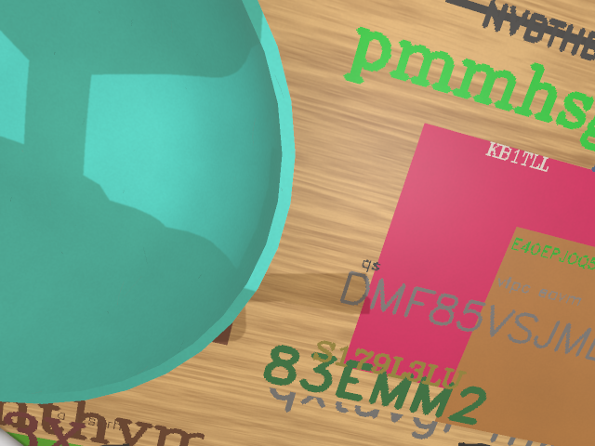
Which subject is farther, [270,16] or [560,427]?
[560,427]

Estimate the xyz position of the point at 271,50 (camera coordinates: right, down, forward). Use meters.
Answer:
(-0.005, -0.037, 0.091)

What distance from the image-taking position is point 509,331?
6.22 inches

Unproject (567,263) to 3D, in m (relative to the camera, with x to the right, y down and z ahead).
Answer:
(0.095, 0.014, 0.151)

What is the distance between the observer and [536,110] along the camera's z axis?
0.446 ft

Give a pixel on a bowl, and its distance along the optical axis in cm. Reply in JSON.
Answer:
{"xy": [133, 186], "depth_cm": 13.4}

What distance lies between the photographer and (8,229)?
136 millimetres

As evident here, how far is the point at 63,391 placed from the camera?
0.113m

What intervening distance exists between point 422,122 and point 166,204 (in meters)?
0.085

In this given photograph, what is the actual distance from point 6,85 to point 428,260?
14.3 centimetres

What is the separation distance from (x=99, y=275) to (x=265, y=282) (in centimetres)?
5.4

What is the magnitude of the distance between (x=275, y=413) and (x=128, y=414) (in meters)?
0.056

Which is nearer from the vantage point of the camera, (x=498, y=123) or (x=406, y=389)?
(x=498, y=123)

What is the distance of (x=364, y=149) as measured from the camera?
0.138 meters

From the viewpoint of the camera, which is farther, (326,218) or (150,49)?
(326,218)

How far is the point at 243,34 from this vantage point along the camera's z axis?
0.099 metres

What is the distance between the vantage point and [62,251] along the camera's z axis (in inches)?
5.45

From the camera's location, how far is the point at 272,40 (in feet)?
0.297
